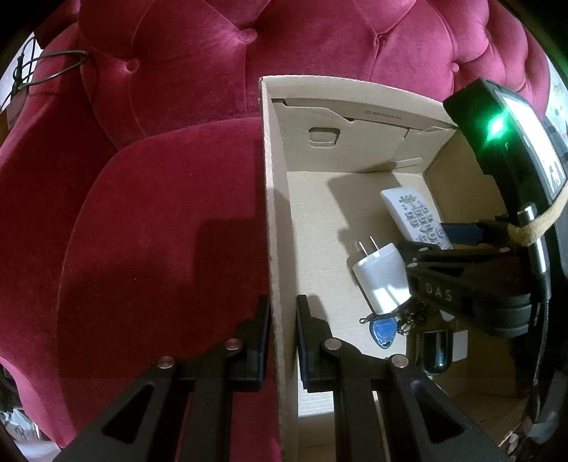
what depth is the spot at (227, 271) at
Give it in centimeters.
19.5 cm
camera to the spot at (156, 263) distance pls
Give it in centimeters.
19.9 cm
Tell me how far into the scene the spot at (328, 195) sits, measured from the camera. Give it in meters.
0.225 m
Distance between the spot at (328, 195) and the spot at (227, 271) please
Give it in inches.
5.1 in
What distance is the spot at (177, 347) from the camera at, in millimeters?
165 mm
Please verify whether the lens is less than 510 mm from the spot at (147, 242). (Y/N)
Y
